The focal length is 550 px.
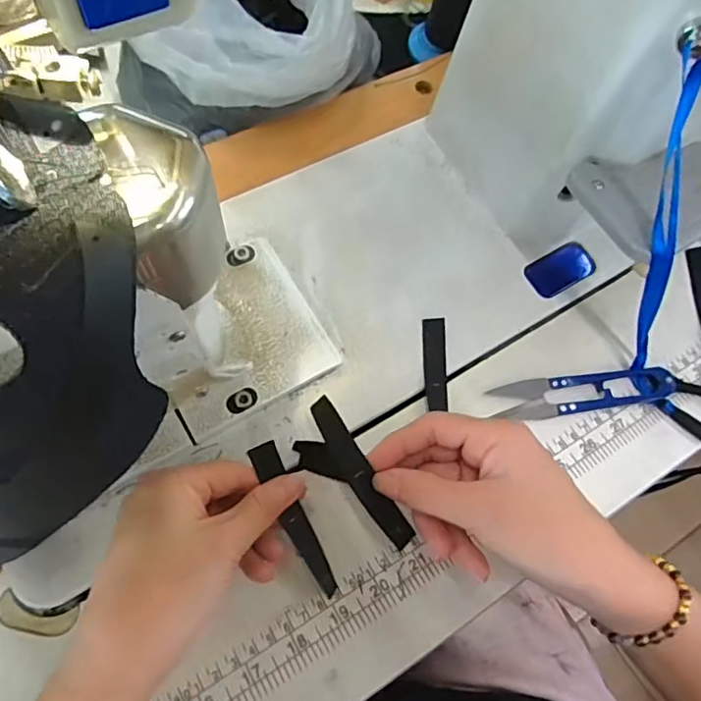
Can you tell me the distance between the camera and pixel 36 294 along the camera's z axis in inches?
5.69

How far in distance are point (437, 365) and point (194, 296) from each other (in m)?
0.183

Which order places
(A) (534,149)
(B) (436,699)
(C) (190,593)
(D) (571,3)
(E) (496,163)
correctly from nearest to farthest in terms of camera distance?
(C) (190,593)
(D) (571,3)
(A) (534,149)
(E) (496,163)
(B) (436,699)

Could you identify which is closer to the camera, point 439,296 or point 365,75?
point 439,296

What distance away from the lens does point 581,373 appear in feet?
1.180

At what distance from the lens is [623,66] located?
25.7cm

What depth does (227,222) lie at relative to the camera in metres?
0.368

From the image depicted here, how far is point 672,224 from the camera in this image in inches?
10.91

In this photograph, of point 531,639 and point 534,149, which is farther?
point 531,639

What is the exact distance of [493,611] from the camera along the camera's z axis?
0.462 metres

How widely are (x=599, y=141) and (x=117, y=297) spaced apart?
26.4cm

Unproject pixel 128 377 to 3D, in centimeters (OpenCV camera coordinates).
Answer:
(-7.3, 0.9, 18.1)

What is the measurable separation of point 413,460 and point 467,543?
1.94 inches

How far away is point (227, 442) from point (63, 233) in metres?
0.193

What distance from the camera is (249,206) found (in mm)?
374

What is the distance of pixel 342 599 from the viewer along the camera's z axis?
0.965 ft

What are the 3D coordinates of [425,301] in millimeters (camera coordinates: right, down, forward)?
(50, -32, 368)

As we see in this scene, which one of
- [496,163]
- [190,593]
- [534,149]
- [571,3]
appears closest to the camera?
[190,593]

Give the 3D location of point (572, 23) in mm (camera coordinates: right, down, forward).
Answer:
(107, -157, 266)

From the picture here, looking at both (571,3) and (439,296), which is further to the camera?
(439,296)

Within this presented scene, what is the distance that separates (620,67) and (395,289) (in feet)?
0.567

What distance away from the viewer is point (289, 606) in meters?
0.291

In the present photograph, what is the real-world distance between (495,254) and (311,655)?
27.6 centimetres
